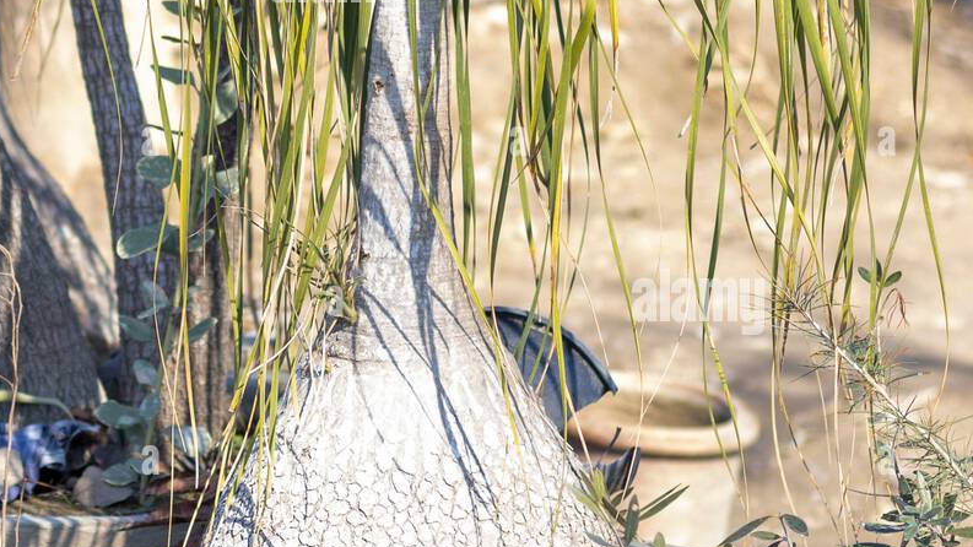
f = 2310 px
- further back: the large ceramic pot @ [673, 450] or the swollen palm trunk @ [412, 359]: large ceramic pot
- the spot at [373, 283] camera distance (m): 2.07
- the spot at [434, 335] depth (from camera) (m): 2.06
